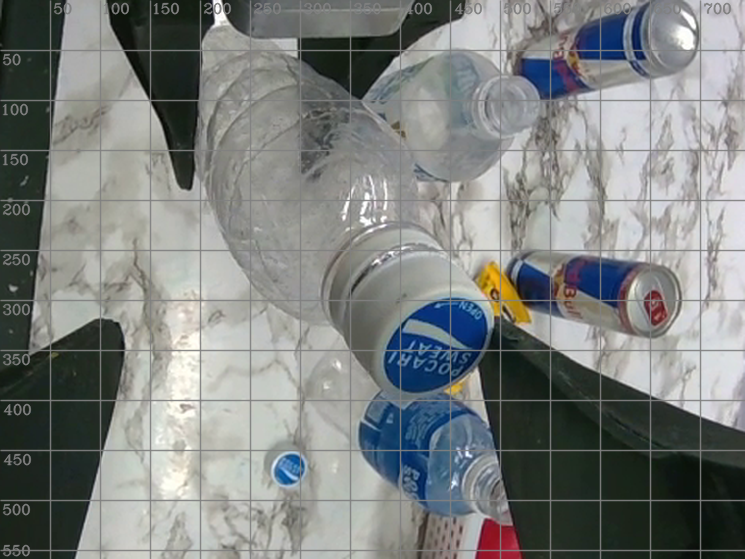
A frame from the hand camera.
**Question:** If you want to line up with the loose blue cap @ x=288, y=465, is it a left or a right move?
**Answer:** left

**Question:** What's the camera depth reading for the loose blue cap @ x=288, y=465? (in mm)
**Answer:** roughly 467 mm

